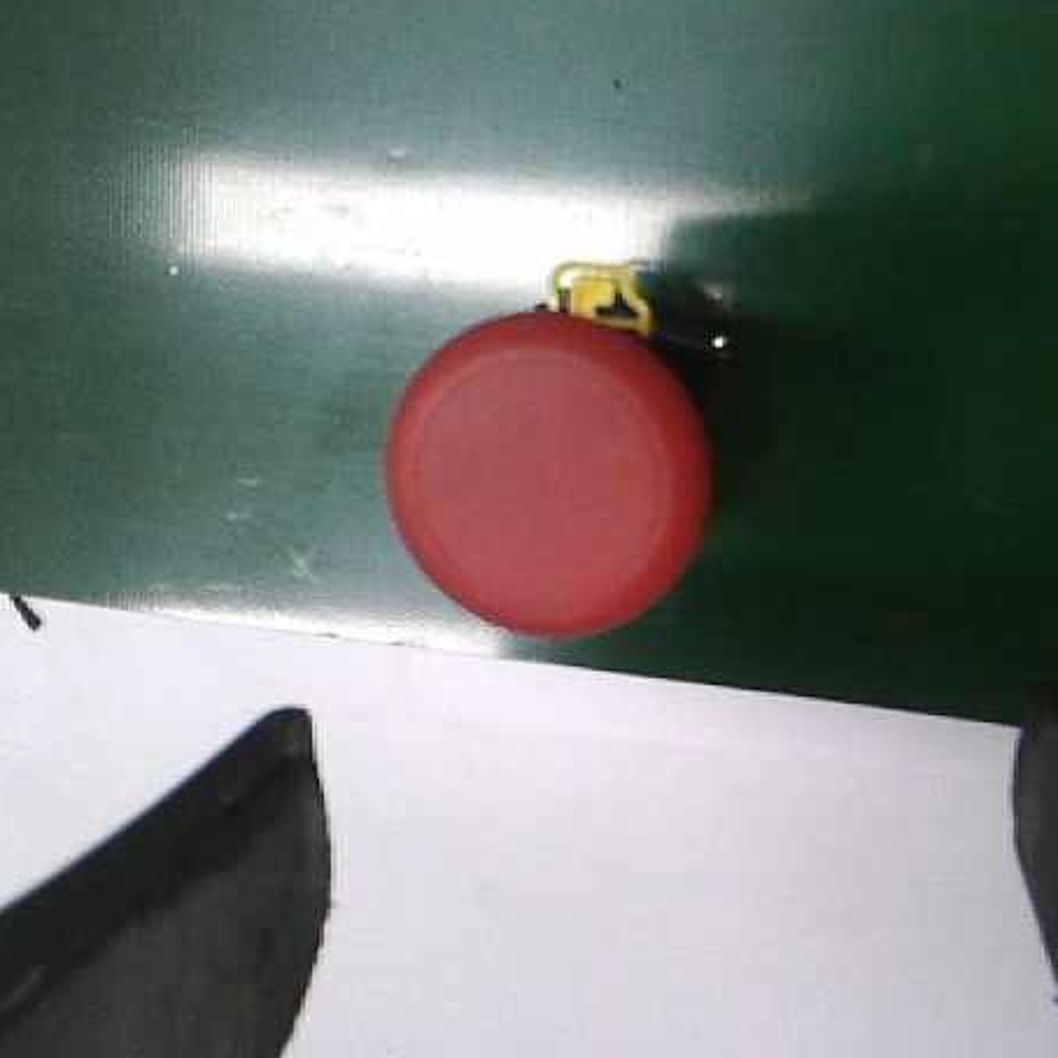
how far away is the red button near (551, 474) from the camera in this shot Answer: 0.132 meters
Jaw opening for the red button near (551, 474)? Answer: 0.038 meters
